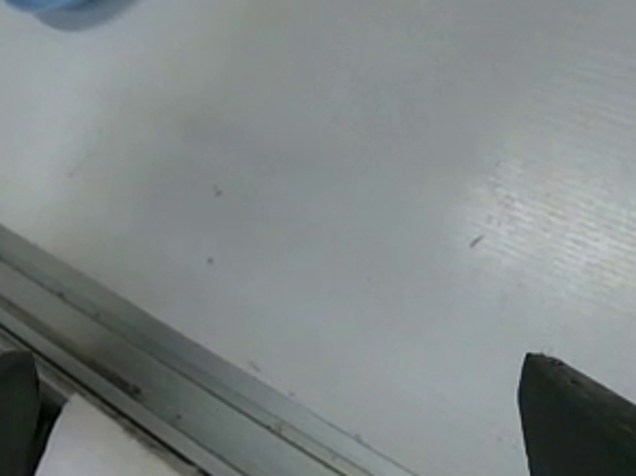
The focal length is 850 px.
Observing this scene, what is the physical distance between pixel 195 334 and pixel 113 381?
0.082 metres

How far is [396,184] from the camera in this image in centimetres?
41.4

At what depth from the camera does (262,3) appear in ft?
1.597

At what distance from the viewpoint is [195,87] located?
0.507 m

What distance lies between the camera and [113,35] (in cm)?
56.1

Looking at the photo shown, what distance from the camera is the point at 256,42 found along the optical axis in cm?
48.4

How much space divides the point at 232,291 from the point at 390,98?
0.439 ft

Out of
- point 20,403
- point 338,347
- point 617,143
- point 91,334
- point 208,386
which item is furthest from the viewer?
point 91,334

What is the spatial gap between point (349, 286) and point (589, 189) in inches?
4.89

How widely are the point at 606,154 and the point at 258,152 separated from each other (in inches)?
7.48

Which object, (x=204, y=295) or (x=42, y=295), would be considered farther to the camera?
(x=42, y=295)

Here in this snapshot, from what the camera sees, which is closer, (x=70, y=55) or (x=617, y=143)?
(x=617, y=143)

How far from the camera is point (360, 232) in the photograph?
1.382 feet

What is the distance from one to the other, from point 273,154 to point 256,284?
0.071m

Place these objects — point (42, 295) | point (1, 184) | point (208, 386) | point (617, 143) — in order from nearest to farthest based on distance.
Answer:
point (617, 143)
point (208, 386)
point (42, 295)
point (1, 184)

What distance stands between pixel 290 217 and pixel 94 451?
0.605 feet

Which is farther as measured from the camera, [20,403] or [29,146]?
[29,146]

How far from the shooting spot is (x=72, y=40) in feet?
1.922

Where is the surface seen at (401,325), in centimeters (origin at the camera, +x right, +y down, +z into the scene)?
(3.9, 4.1, 39.9)

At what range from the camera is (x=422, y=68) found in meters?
0.416

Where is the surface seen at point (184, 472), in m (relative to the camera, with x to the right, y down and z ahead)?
(-0.073, 0.128, 0.458)

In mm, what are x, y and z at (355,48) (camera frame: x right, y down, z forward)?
(19, -98, 443)

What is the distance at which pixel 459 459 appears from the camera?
0.370 meters
